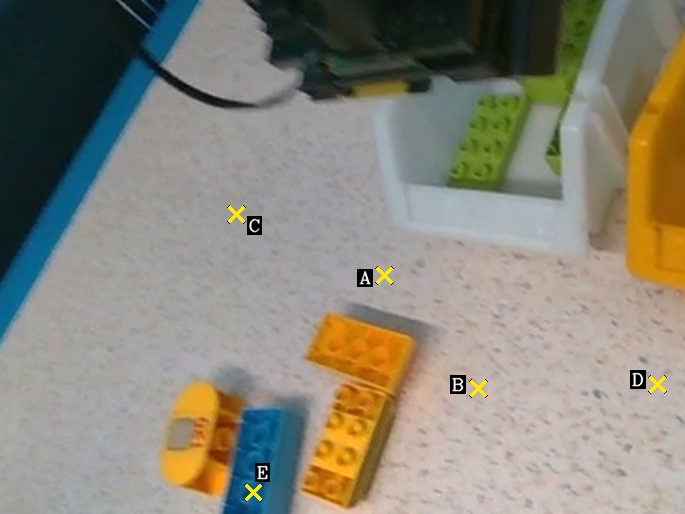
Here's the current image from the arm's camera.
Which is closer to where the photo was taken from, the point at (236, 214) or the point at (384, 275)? point at (384, 275)
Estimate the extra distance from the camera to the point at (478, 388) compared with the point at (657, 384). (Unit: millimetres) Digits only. 50
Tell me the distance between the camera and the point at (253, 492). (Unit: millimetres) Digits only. 409
